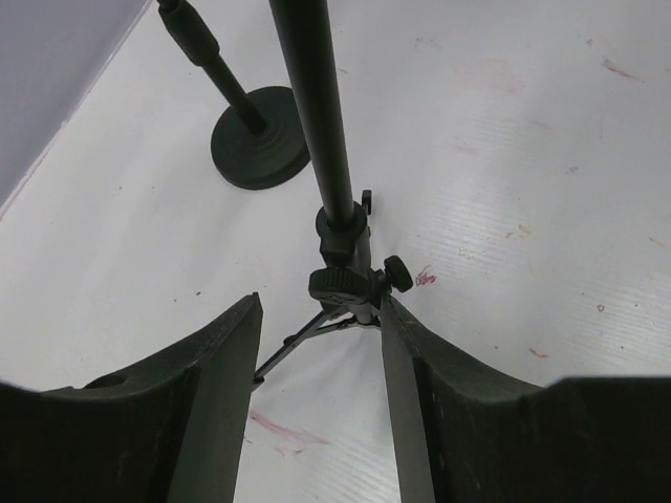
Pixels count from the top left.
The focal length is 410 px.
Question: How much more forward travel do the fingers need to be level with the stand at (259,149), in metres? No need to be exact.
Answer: 0.24m along the approach axis.

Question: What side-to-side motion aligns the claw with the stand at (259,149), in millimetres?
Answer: It comes to 66mm left.

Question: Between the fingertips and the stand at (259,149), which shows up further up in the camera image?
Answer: In the camera image, the stand at (259,149) appears further up.

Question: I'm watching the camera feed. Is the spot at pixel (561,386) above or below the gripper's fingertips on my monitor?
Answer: In the photo, the spot at pixel (561,386) is below the gripper's fingertips.

